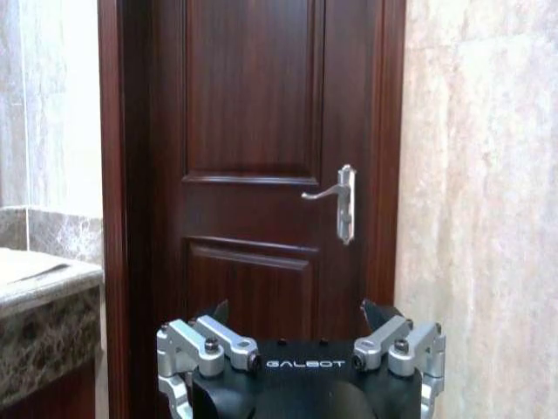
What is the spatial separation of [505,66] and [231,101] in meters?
0.628

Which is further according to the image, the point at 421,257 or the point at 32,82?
the point at 32,82

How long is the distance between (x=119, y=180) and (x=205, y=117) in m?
0.283

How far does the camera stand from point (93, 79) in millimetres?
868

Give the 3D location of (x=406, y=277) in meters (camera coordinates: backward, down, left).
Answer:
(-0.588, 0.098, -0.259)

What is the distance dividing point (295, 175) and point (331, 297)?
0.851 feet

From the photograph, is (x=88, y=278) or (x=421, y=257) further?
(x=88, y=278)

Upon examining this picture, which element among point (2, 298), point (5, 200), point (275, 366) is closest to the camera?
point (275, 366)

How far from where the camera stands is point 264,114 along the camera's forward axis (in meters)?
0.779

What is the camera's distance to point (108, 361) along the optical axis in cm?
88.6

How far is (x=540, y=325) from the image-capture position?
1.682ft

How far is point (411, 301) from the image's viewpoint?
587 millimetres

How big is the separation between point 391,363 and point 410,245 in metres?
0.497

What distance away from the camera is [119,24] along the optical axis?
798 millimetres

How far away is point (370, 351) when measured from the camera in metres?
0.130

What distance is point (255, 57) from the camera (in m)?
0.778

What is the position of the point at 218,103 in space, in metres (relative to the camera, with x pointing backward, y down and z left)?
(-0.828, -0.242, 0.186)

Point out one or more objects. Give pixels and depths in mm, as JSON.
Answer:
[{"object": "door", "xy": [253, 131], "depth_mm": 794}]
